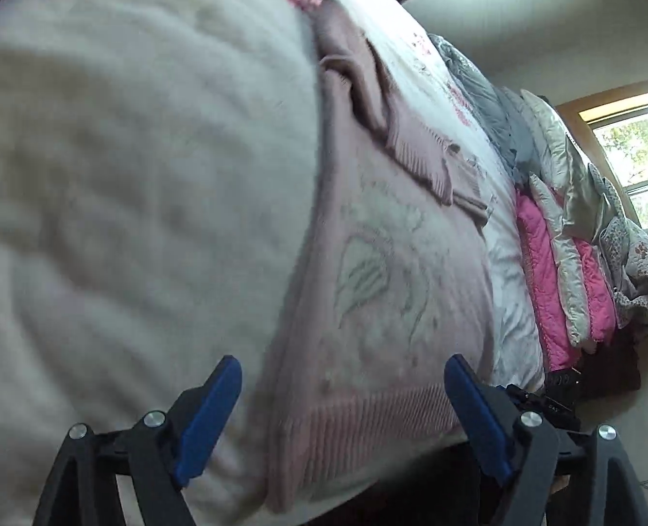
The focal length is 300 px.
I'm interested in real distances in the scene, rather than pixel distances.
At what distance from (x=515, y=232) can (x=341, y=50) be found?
2.767ft

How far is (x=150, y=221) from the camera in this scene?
0.404ft

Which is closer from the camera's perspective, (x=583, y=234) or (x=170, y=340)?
(x=170, y=340)

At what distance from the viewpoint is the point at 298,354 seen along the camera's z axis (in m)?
0.181

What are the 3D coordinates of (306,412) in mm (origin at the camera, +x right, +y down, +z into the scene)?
(-13, 103, 188)

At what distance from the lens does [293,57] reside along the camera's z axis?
0.218 metres

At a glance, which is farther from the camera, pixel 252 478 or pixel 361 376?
pixel 361 376

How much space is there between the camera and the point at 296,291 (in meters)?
0.185

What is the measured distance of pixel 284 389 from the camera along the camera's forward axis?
0.568 feet

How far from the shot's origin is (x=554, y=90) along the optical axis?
4.351ft

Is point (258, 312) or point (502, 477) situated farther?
point (258, 312)

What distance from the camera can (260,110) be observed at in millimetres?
175

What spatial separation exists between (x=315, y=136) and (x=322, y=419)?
21.5 centimetres

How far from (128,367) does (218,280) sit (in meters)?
0.064

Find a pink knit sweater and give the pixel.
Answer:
[380, 304]

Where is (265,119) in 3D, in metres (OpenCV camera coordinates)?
(-0.039, -0.095, 0.179)

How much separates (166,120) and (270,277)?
0.109 metres

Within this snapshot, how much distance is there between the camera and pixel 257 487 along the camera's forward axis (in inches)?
6.13
